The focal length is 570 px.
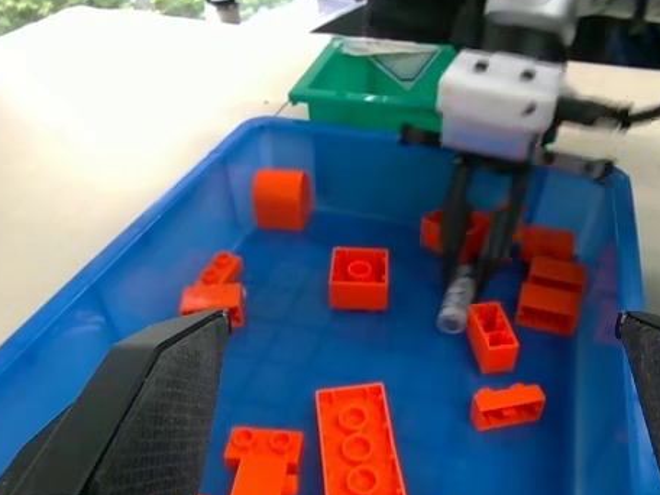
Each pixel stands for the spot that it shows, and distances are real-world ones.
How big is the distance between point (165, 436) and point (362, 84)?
0.44 m

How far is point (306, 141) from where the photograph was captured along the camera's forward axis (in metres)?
0.37

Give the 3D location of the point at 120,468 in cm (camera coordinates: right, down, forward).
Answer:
(-2.3, 2.4, 6.2)

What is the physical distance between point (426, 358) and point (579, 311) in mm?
82

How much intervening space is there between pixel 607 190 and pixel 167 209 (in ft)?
0.74

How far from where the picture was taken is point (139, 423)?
0.07m

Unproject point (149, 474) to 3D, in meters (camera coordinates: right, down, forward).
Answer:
(-0.021, 0.027, 0.068)

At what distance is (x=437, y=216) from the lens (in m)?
0.34

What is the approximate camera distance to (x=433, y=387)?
261 mm

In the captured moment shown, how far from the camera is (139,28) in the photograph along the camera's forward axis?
80.8cm

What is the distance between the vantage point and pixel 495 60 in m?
0.25

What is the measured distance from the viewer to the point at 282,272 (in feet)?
1.10

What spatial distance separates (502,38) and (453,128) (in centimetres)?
4.6

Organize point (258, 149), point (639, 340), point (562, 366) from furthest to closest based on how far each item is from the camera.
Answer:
point (258, 149)
point (562, 366)
point (639, 340)

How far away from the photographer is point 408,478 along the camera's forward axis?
8.83 inches

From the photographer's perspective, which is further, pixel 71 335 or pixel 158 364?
pixel 71 335

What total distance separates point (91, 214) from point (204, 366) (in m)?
0.36

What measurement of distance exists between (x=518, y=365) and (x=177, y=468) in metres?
0.22

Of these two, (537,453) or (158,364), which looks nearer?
(158,364)

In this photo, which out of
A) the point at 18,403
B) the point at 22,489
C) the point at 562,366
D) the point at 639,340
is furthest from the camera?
the point at 562,366

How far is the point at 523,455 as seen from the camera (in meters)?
0.23

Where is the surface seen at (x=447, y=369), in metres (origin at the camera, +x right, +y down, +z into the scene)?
(0.057, 0.059, 0.268)

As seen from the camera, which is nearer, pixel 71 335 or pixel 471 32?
pixel 71 335
